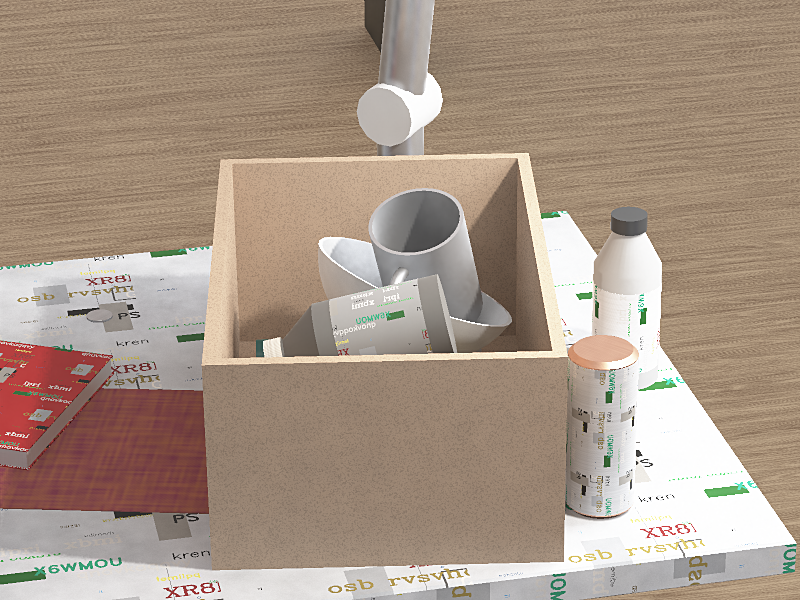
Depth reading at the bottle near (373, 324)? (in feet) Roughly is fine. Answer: 6
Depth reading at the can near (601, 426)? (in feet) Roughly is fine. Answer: 6
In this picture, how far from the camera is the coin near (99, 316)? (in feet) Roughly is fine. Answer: 7
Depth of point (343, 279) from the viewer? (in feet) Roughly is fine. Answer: 7
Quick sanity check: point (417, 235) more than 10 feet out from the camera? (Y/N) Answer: N
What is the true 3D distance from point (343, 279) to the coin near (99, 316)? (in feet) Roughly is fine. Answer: 1
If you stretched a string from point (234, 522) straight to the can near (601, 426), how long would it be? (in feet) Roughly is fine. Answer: 1
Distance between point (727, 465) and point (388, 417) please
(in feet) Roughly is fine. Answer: 1
